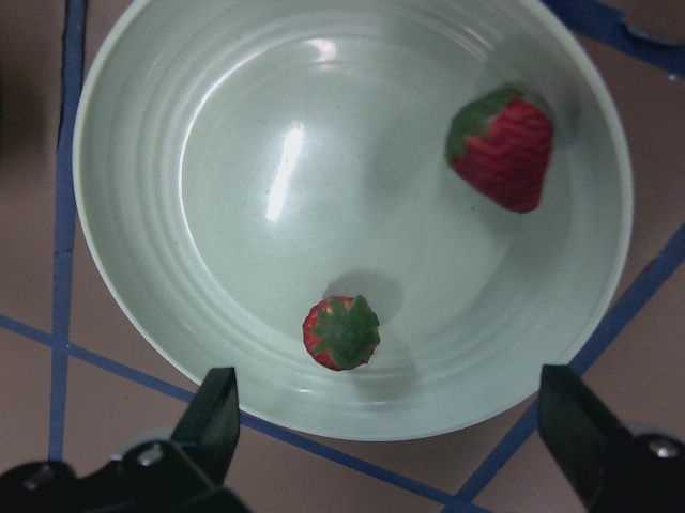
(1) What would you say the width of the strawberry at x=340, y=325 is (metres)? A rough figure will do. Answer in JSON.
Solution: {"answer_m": 0.03}
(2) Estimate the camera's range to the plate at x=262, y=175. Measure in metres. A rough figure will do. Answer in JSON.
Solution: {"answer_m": 0.19}
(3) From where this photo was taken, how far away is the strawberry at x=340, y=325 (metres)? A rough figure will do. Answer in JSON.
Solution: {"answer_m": 0.19}
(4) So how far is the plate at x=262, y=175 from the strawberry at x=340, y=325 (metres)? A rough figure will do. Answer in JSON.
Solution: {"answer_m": 0.07}
